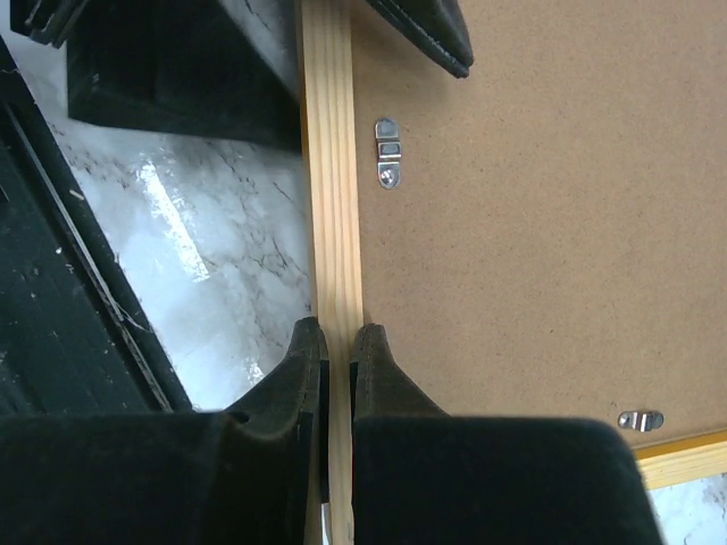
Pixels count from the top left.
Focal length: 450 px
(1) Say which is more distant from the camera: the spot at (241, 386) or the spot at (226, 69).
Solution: The spot at (241, 386).
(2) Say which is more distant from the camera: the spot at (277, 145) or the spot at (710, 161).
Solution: The spot at (710, 161).
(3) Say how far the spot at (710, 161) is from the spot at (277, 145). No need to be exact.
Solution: Approximately 8 inches.
